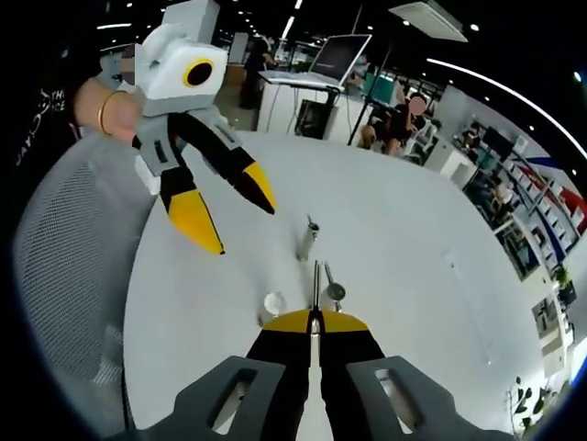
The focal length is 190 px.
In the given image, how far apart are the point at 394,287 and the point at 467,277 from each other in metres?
0.254

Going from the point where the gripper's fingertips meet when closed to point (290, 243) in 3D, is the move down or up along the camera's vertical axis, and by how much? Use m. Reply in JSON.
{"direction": "up", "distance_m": 0.035}

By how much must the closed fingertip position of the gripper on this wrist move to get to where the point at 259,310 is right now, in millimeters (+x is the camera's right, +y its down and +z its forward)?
(-56, 36, 74)

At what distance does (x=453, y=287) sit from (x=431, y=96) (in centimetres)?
603.7

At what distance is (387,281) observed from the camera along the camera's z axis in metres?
0.273

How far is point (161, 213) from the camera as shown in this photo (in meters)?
0.245

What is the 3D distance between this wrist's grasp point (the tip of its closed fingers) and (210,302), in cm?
13.0

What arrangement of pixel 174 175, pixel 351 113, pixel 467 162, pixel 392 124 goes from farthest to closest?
pixel 467 162
pixel 392 124
pixel 351 113
pixel 174 175

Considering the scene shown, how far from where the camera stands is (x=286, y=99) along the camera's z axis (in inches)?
65.29

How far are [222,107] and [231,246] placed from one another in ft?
10.942

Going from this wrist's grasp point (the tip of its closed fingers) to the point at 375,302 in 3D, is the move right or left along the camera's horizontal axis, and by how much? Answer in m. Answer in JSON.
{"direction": "right", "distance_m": 0.094}

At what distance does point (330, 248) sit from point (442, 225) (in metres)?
0.377

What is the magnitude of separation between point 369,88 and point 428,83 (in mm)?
4399

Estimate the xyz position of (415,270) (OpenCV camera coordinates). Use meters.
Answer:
(0.200, 0.084, 0.304)

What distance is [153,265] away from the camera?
0.190 m

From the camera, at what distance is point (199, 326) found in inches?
6.52

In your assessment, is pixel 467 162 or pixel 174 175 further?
pixel 467 162

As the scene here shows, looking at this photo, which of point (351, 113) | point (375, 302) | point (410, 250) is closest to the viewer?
point (375, 302)

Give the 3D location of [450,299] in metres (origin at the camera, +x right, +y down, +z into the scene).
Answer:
(0.279, 0.144, 0.276)

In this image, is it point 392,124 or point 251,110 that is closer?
point 392,124

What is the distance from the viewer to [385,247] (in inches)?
12.70

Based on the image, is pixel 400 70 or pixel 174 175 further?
pixel 400 70

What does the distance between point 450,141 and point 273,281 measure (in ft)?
18.302

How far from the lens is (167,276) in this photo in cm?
18.9

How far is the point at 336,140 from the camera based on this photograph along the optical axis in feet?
6.618

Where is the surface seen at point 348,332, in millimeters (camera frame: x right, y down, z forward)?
(20, 50, 78)

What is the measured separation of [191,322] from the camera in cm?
16.5
